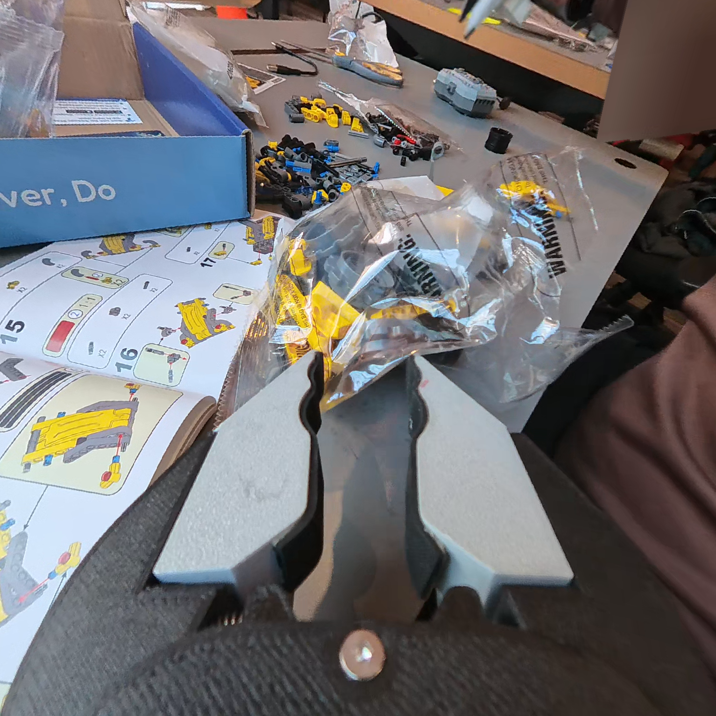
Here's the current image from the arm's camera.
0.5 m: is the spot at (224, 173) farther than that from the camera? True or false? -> false
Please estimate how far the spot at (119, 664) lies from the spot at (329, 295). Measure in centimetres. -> 14 cm
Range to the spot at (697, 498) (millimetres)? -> 214 mm
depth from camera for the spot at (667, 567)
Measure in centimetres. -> 22 cm
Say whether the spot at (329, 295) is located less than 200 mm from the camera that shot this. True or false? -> true
